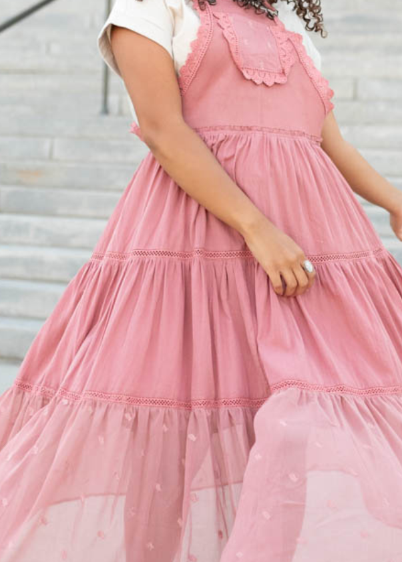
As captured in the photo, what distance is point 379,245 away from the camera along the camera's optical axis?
279 cm

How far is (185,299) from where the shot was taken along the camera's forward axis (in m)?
2.62

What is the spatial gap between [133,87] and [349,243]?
0.53 meters

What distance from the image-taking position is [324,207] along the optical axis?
2.71m

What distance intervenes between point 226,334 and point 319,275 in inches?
8.9

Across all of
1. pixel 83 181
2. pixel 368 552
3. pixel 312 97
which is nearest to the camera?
pixel 368 552

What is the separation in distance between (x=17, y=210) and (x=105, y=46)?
5448 mm

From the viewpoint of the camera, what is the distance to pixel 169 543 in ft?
8.18

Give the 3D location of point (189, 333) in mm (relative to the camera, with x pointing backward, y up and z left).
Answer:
(-2602, -101, 22)

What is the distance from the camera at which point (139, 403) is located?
2554mm

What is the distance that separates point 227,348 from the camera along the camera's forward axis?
2563 mm

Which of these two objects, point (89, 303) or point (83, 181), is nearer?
point (89, 303)

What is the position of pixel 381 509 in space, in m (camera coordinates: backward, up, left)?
(-2.35, -0.39, -0.31)

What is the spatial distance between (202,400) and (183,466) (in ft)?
0.42

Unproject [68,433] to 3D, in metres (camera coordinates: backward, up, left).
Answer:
(-2.55, -0.29, 0.25)

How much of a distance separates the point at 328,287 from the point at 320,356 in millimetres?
155

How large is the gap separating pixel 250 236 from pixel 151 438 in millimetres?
419

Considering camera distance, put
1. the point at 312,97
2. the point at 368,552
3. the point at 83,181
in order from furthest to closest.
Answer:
the point at 83,181, the point at 312,97, the point at 368,552

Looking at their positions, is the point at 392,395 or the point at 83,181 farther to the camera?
the point at 83,181

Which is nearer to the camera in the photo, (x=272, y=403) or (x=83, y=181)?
(x=272, y=403)

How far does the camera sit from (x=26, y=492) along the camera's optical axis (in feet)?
8.28

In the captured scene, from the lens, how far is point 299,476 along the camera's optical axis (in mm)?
2369

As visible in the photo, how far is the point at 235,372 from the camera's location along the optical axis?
8.34 feet
